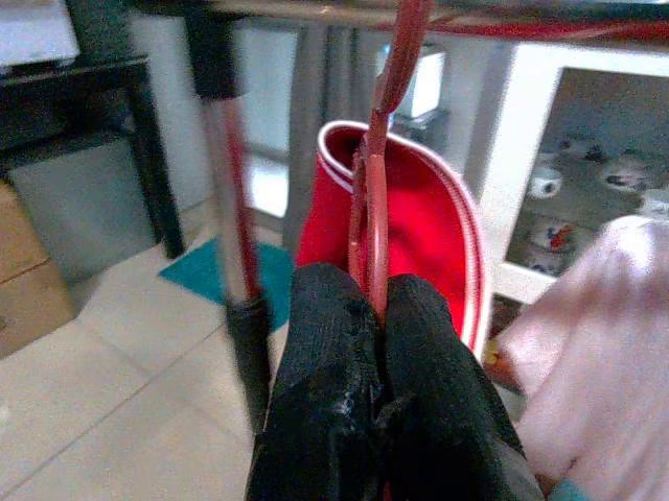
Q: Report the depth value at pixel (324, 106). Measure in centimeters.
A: about 101.5 centimeters
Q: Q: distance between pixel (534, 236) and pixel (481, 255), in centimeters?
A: about 61.6 centimeters
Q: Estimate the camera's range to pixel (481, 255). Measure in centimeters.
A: about 14.5 centimeters
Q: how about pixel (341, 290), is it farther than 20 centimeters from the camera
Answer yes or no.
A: no
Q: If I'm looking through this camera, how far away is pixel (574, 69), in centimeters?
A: about 52.8 centimeters
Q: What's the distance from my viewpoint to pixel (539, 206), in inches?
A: about 26.7 inches
